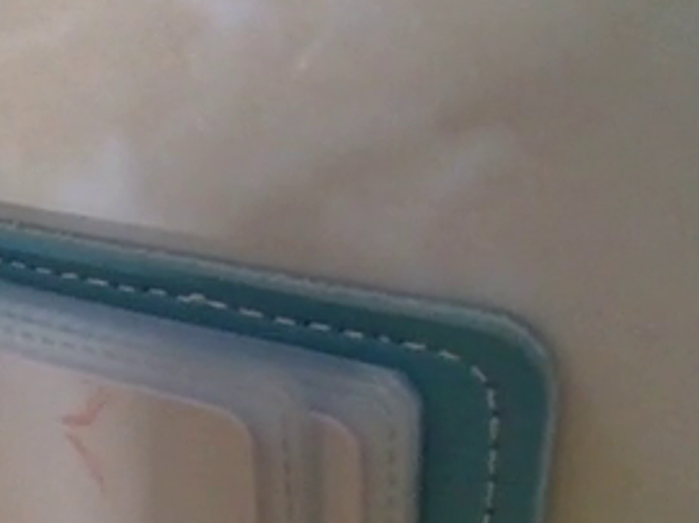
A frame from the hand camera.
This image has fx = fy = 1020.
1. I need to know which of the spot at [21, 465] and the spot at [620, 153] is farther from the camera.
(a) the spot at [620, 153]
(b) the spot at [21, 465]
b
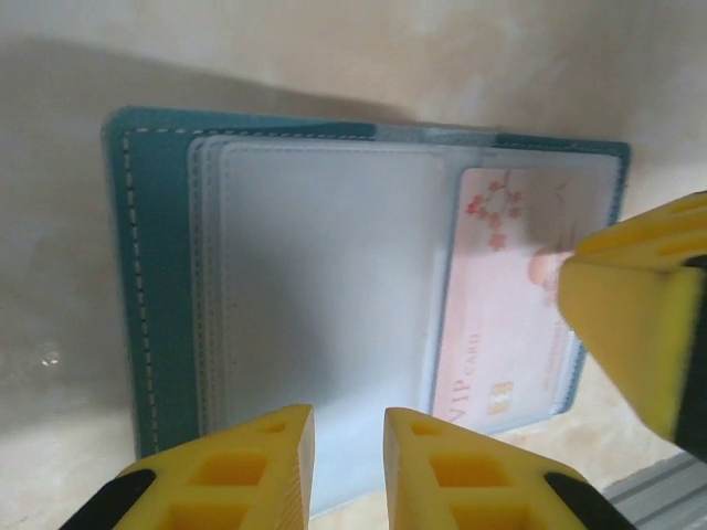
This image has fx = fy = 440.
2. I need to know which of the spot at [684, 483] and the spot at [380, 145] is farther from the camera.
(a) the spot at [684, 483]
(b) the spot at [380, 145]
a
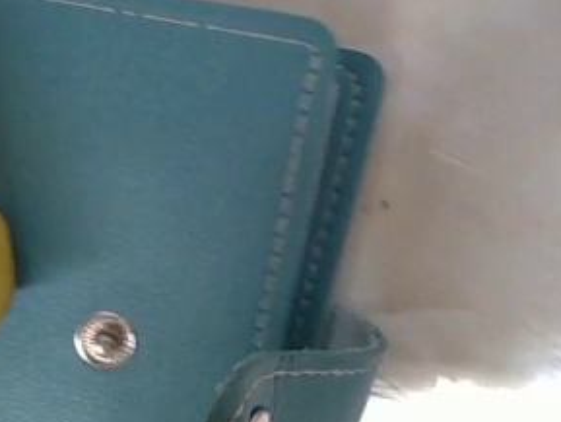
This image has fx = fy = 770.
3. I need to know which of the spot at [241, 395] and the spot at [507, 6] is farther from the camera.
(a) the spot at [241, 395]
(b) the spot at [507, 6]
b
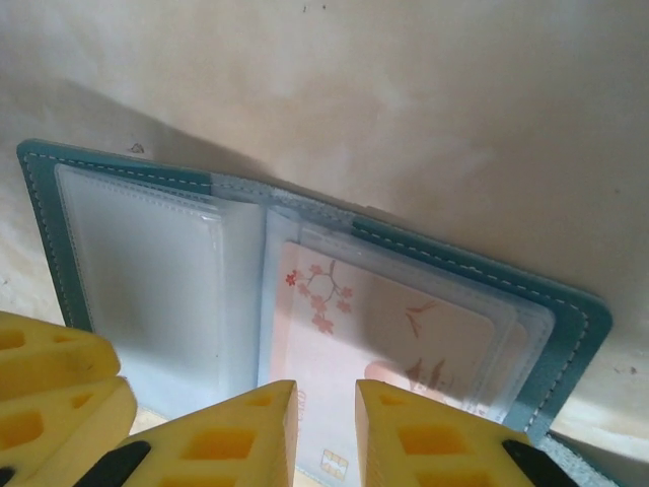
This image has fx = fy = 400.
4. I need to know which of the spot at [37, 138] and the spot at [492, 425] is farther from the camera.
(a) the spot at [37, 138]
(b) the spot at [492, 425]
a
